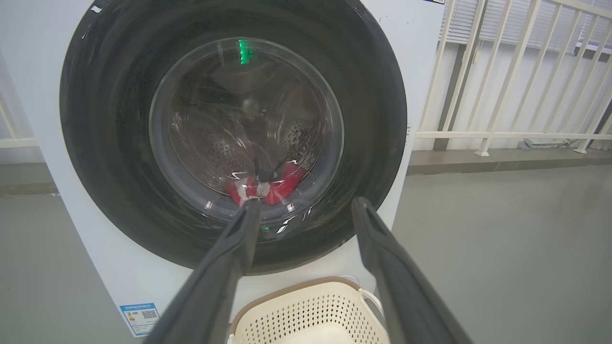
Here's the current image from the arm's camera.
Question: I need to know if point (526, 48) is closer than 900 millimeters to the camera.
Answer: no

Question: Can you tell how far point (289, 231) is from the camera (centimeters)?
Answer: about 44.7 centimeters

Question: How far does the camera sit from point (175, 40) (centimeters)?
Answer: about 28.1 centimeters

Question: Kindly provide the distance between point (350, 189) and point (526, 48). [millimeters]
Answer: about 1707 millimeters

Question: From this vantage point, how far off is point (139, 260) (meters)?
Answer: about 0.448 meters

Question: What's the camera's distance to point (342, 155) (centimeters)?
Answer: about 41.2 centimeters

